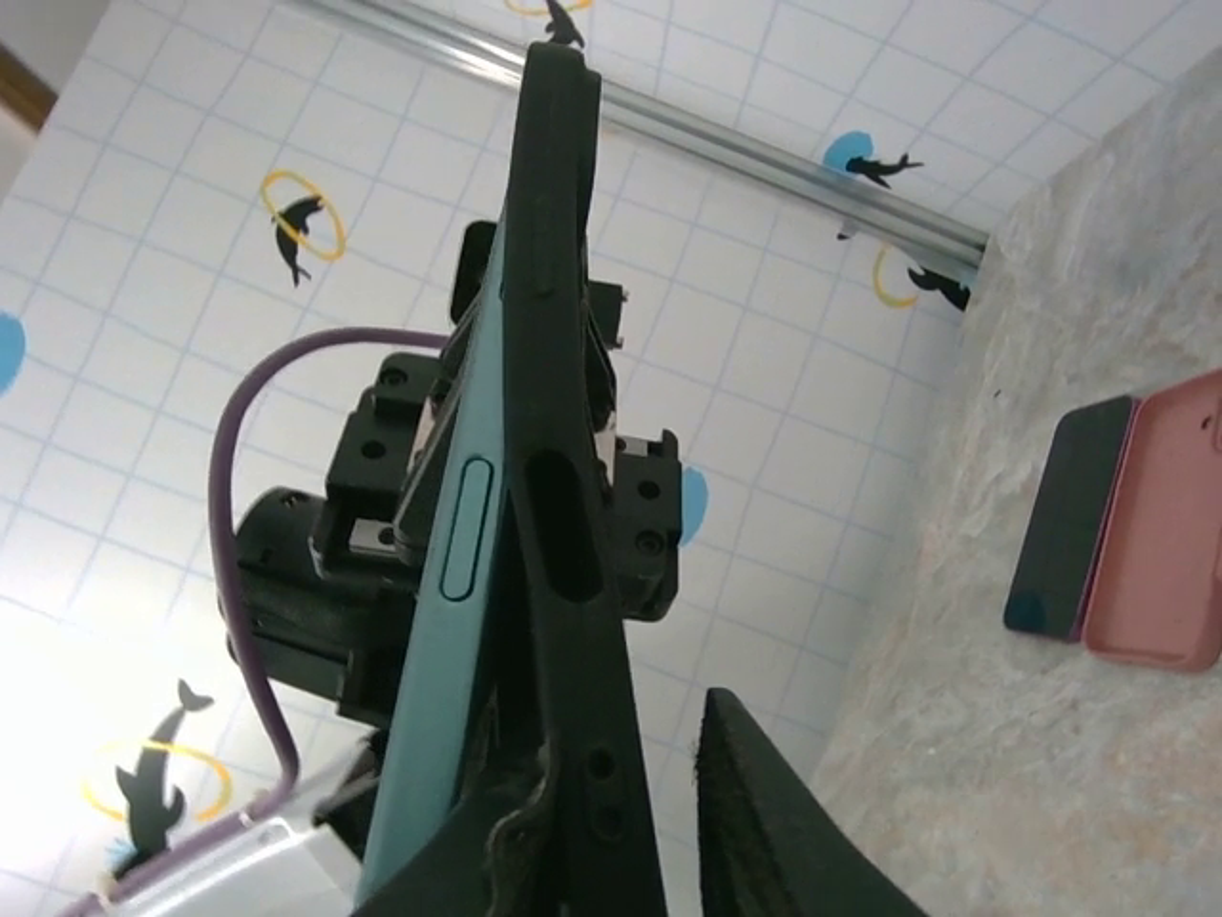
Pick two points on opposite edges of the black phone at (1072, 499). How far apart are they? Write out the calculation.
Actual size ≈ 14.6 cm
Edge pixels: (1039, 634), (1096, 403)
Size in the image = sqrt((1096 - 1039)^2 + (634 - 403)^2) = 238 px
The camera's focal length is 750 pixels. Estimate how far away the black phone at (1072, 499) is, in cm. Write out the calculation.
Distance = focal length * actual size / size in the image = 750 * 14.6 / 238 = 46.0 cm
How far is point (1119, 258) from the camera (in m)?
0.50
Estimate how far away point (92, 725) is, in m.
0.69
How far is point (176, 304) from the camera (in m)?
0.74
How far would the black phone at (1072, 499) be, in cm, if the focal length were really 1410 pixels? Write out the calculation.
Distance = focal length * actual size / size in the image = 1410 * 14.6 / 238 = 86.5 cm
